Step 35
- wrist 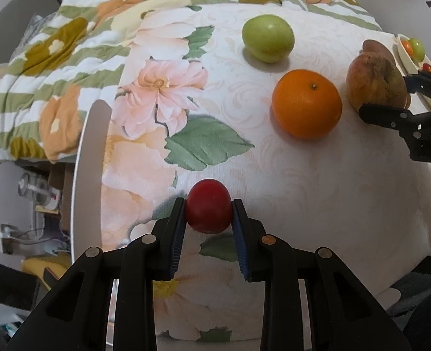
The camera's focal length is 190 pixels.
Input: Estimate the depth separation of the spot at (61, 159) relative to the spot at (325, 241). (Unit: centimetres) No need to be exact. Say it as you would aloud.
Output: Thirty-one centimetres.
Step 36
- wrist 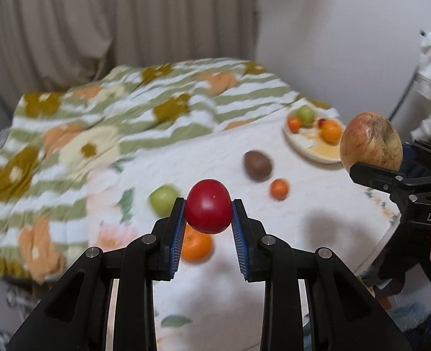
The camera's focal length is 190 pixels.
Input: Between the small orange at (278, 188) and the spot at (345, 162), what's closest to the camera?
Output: The spot at (345, 162).
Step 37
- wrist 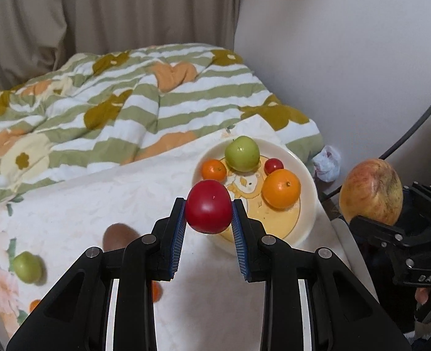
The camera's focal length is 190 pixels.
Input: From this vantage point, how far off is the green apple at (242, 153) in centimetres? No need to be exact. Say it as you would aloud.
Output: Twenty-eight centimetres.
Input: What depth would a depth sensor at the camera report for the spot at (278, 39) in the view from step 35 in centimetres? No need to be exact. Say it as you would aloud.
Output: Thirteen centimetres.
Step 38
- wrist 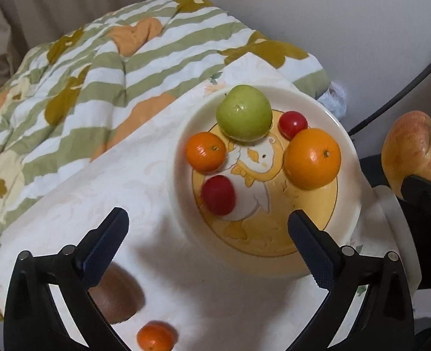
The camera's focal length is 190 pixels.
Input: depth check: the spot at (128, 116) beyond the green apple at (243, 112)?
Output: Yes.
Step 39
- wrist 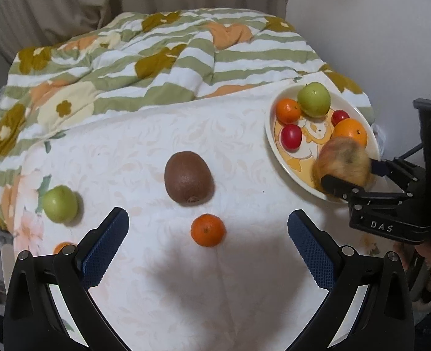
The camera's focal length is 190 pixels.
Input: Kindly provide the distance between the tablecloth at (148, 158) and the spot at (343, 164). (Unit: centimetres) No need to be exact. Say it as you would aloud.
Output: Twenty-four centimetres.
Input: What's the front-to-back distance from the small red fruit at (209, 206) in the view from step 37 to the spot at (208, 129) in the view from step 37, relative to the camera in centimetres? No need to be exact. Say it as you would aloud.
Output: Forty-four centimetres.
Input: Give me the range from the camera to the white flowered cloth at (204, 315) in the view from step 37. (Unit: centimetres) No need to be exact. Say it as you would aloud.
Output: Twenty centimetres.
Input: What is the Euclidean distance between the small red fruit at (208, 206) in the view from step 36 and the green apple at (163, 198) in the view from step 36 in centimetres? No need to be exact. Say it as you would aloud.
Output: Eighteen centimetres.
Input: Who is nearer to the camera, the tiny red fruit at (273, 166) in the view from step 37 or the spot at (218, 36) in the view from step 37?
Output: The tiny red fruit at (273, 166) in the view from step 37.
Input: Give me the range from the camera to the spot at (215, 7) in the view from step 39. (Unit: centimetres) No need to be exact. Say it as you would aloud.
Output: Ninety-one centimetres.
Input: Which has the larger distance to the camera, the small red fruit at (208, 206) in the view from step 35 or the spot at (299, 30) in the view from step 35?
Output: The spot at (299, 30) in the view from step 35.
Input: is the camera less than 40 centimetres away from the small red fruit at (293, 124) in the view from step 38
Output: Yes.
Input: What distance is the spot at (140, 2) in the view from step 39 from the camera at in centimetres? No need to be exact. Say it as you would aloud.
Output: Seventy-six centimetres.
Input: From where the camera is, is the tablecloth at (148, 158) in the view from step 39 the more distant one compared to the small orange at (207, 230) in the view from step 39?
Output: Yes.
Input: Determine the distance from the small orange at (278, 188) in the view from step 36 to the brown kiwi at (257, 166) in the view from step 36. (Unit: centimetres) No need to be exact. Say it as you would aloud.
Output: Six centimetres.
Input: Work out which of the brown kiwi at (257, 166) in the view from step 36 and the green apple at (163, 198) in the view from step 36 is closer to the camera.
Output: The green apple.
